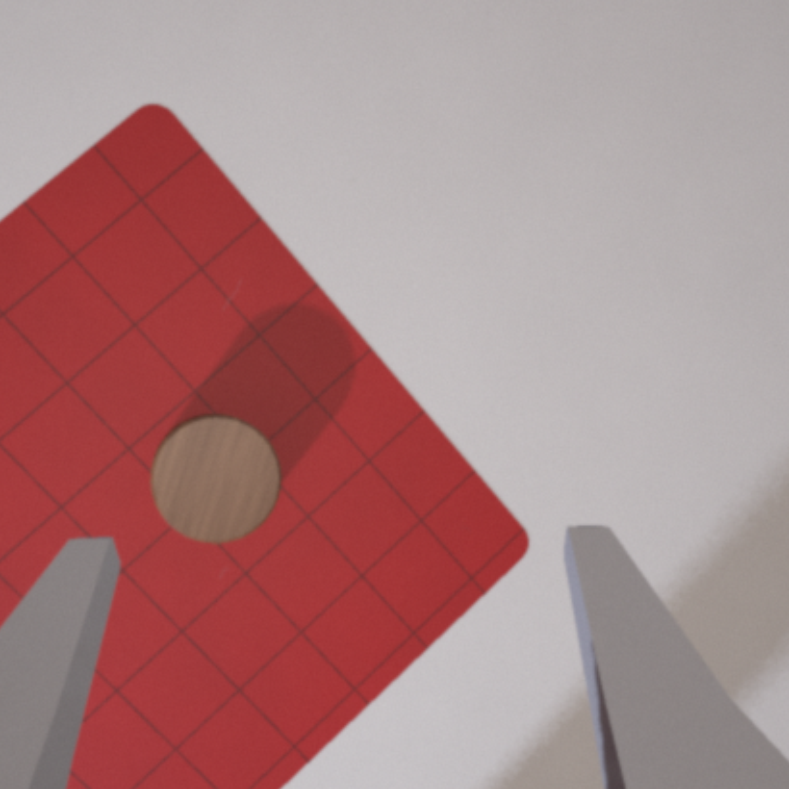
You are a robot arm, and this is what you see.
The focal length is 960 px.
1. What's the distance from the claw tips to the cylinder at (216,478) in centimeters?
The gap is 25.8 cm.
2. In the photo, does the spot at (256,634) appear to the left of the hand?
yep
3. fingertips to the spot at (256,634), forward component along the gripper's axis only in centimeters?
Looks like 17.1 cm.
